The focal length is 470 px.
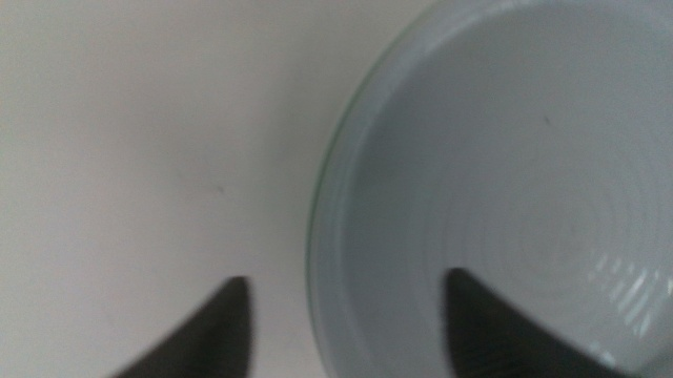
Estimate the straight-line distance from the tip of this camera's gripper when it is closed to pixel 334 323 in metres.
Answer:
0.050

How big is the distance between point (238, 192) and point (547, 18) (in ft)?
0.408

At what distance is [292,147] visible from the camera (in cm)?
15.6

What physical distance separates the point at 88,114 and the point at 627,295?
0.682 feet

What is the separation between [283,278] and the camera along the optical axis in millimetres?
162

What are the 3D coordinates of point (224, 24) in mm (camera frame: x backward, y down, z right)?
(-146, -51, -36)

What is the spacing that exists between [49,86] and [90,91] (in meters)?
0.011

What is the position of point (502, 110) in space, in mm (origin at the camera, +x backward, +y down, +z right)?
(-171, -29, 57)

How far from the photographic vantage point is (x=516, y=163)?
0.176m

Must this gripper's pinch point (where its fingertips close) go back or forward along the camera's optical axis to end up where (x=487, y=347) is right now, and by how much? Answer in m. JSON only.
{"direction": "back", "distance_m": 0.030}

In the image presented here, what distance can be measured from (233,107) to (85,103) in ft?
0.138

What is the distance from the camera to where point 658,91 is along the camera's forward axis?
0.184 m

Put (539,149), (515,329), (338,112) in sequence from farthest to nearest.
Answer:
(539,149) → (338,112) → (515,329)

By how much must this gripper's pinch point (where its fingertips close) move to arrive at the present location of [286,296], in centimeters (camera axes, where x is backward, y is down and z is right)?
(-4.4, 0.8, -2.3)

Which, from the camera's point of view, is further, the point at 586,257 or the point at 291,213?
the point at 586,257

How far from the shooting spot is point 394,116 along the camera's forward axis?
160 millimetres

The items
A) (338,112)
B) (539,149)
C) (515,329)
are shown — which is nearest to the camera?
(515,329)

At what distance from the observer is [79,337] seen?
0.149m

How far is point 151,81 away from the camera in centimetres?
14.3

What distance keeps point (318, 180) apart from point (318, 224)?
0.049 ft

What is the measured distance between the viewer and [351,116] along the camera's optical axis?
0.513ft

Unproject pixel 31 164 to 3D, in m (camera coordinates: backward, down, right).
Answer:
(-0.138, -0.008, -0.090)

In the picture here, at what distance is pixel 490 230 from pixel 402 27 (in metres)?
0.080

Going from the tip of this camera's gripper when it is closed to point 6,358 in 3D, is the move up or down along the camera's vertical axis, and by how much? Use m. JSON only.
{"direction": "down", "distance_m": 0.022}

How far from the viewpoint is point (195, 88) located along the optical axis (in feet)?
0.479

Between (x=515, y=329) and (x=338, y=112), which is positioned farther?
(x=338, y=112)

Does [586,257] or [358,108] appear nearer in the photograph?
[358,108]
